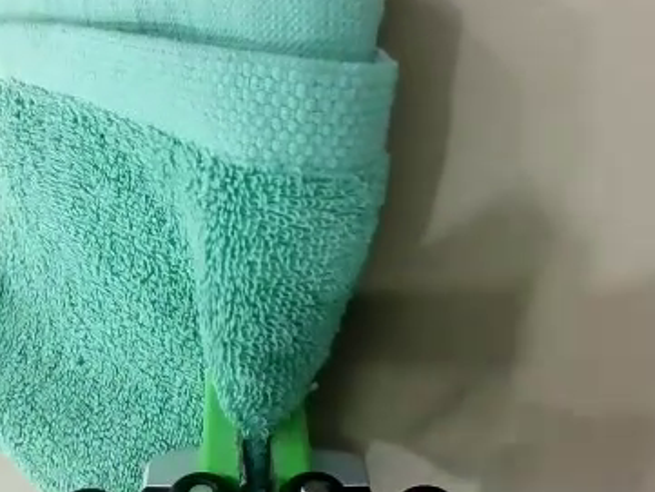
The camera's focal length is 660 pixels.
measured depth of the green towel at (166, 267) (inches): 6.3
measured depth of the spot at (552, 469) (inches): 4.7
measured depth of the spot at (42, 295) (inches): 7.9
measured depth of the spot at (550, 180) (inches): 4.3
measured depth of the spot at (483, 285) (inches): 4.8
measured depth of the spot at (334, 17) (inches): 4.6
